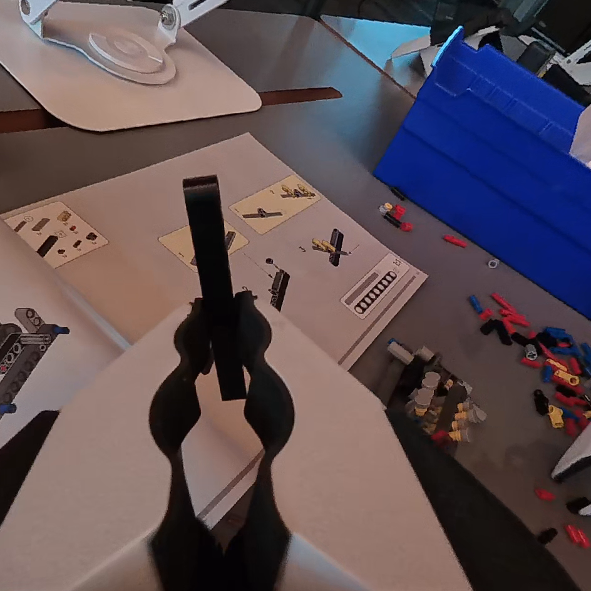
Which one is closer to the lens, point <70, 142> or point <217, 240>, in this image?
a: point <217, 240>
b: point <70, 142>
a: point <217, 240>
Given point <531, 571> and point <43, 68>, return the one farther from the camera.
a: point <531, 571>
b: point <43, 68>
b: point <43, 68>
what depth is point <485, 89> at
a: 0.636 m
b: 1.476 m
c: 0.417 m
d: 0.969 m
a: 0.636 m
